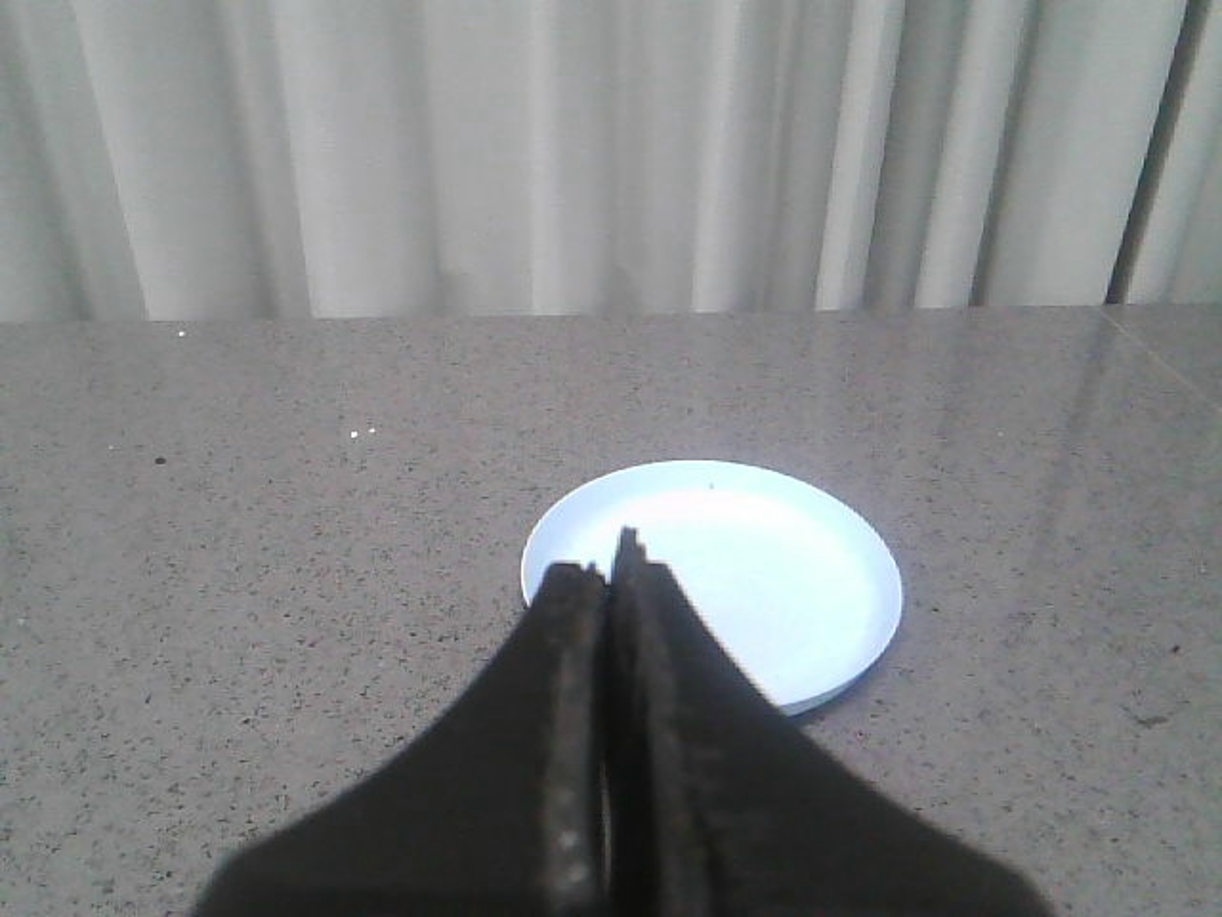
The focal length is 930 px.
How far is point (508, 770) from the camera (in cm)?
7.2
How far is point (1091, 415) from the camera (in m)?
0.627
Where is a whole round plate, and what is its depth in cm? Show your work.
Position in the image: (787, 574)
Opposite edges: (564, 498), (890, 638)
Size in pixels = √((890 - 564)² + (638 - 498)²) = 355 px
Real size ≈ 18.1 cm
Depth = focal length × real size / size in pixels = 930 × 18.1 / 355 = 47.4 cm
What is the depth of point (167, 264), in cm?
72.6
